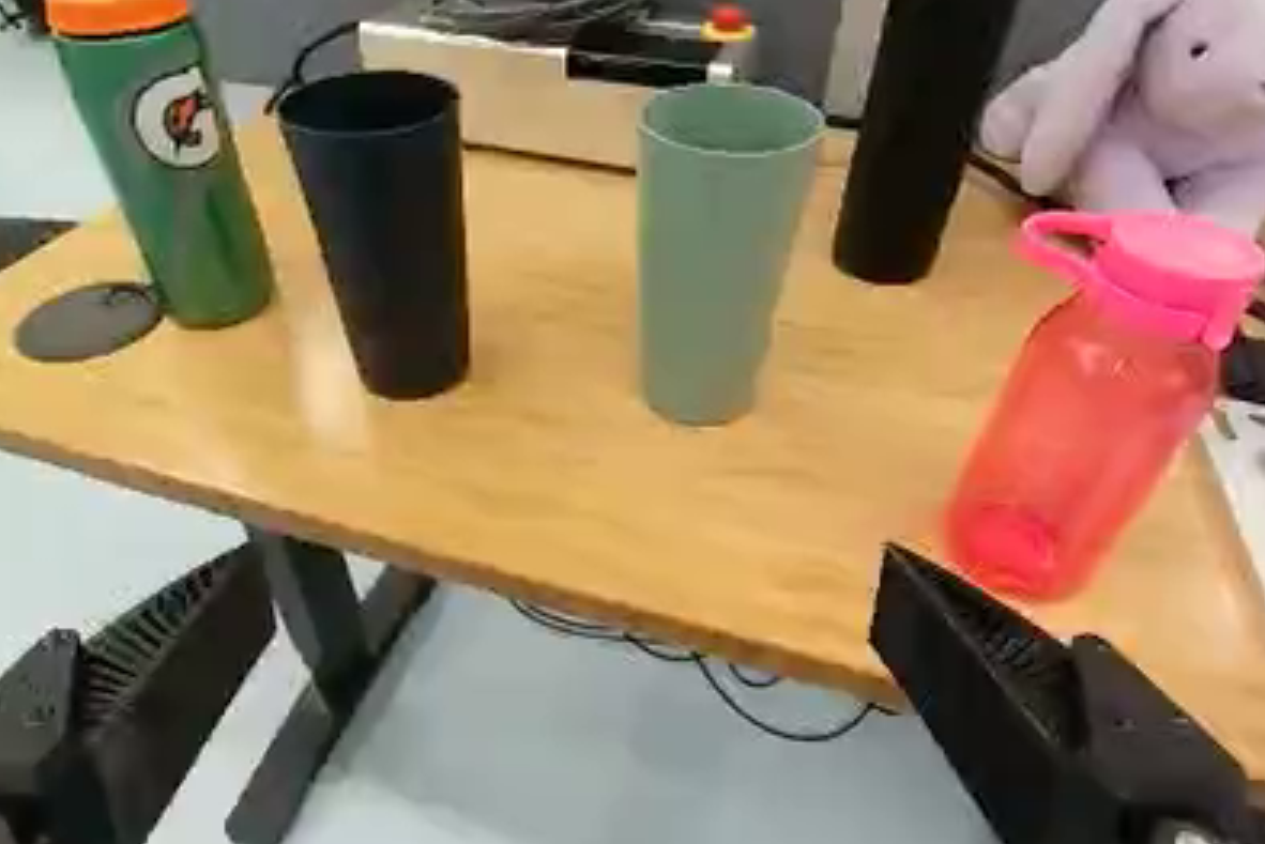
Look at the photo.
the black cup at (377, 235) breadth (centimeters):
7.1
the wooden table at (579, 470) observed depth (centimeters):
39.9
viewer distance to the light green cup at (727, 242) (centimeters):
34.8
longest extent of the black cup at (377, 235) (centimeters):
17.1
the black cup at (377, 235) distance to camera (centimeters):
36.6
